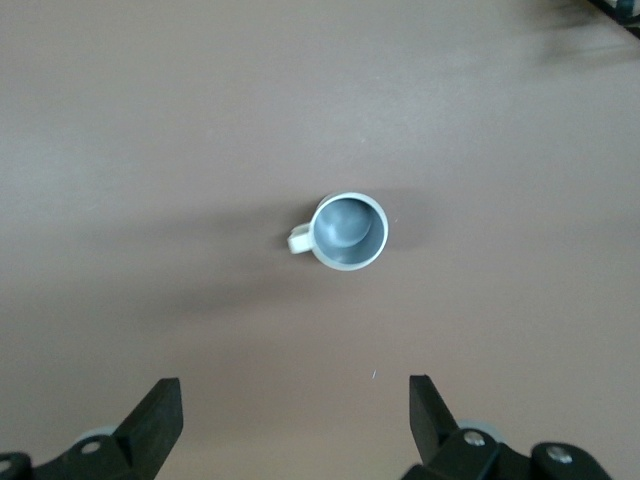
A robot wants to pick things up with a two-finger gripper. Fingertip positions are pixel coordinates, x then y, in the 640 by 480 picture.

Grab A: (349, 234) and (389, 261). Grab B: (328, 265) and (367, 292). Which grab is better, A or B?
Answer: A

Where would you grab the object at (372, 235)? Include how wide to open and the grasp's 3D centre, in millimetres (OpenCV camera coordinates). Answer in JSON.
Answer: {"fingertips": [[315, 271], [348, 238]], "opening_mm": 59, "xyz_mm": [12, 17, 488]}

